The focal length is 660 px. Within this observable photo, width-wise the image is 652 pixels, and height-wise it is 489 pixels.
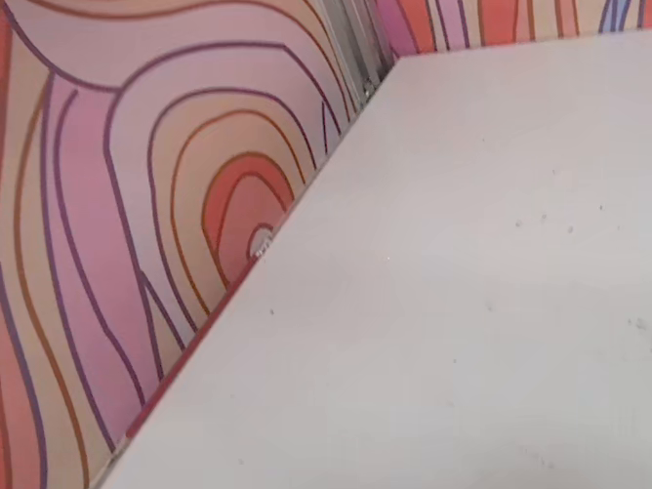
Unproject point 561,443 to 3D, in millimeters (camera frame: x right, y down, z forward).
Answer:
(92, 72, 249)

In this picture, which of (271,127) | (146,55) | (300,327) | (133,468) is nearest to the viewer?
(133,468)

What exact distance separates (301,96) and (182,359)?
22.2 cm

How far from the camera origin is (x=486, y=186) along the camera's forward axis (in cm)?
38.2

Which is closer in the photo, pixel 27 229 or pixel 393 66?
pixel 27 229

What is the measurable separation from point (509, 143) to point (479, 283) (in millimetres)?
115

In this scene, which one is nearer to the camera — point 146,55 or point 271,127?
point 146,55

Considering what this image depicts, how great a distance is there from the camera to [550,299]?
11.87 inches

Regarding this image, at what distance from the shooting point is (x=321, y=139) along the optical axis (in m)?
0.563

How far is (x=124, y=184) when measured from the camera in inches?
16.17

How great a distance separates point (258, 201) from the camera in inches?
19.89

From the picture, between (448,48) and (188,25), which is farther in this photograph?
(448,48)

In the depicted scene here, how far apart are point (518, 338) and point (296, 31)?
32.9 cm

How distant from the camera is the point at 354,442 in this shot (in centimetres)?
28.8

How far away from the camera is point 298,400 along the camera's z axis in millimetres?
319

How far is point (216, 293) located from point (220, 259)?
0.076ft

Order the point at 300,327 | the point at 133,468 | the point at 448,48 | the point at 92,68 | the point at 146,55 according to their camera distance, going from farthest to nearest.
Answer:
the point at 448,48
the point at 146,55
the point at 92,68
the point at 300,327
the point at 133,468

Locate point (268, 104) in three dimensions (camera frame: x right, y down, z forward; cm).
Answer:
(-4.2, -10.1, 50.8)

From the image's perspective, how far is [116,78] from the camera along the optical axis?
0.402m

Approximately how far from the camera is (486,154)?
1.328ft

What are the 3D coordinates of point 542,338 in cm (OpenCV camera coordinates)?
(9.7, 3.9, 28.8)

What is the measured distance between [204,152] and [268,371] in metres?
0.178

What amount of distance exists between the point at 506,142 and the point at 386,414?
0.634ft
